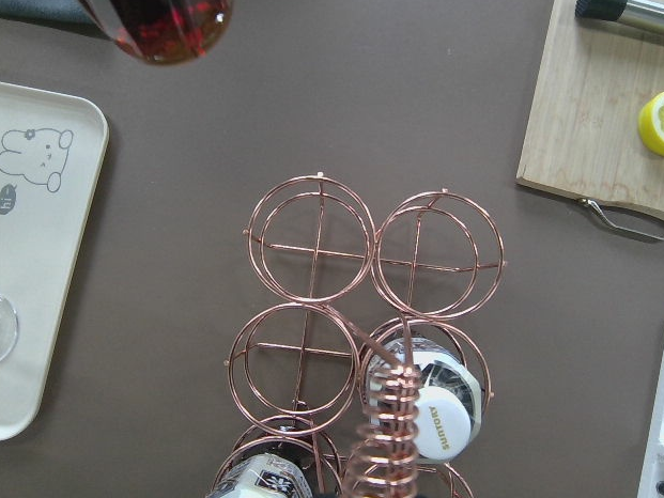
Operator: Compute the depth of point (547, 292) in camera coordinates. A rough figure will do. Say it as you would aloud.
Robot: forty-six centimetres
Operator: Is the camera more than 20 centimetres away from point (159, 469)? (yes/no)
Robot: yes
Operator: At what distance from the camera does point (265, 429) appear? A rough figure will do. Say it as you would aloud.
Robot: forty-one centimetres
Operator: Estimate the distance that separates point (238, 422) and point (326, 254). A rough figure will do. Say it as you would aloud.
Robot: seventeen centimetres
